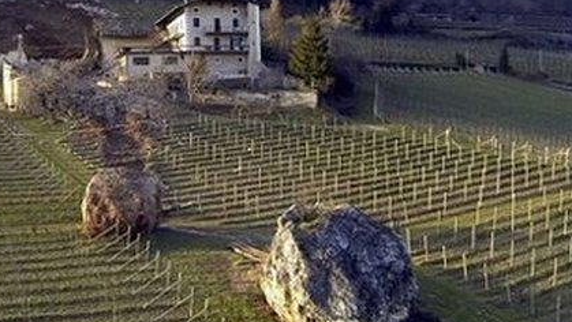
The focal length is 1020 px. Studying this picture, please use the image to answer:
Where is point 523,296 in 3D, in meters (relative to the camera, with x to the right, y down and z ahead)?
(8.26, 4.72, 35.15)

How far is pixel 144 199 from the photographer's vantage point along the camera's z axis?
39917mm

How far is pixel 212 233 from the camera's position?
136 ft

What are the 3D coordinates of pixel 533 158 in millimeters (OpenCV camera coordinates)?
(12984, -108, 53120)

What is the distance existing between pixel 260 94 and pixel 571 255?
118 feet

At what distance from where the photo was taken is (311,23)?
73.9 metres

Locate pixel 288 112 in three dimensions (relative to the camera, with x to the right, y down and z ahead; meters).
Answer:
(0.18, -3.22, 67.79)

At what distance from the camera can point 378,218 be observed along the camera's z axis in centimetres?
4422

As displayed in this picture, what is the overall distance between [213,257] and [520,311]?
37.8 feet

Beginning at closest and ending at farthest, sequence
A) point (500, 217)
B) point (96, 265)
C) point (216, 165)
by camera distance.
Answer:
point (96, 265) < point (500, 217) < point (216, 165)

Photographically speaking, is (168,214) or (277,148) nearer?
(168,214)

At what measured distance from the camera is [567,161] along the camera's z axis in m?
53.0

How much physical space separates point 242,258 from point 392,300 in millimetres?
8379

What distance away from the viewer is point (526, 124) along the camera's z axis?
74.5m

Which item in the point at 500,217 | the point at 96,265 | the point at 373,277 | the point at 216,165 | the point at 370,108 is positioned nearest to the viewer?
the point at 373,277

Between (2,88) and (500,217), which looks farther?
(2,88)

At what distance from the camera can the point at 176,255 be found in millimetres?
38393

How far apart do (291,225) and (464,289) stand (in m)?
7.50

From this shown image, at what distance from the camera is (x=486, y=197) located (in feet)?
155

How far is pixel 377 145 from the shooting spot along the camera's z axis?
187ft

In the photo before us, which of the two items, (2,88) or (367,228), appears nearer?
(367,228)

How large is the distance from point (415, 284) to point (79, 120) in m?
36.2

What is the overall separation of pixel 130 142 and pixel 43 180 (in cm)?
907
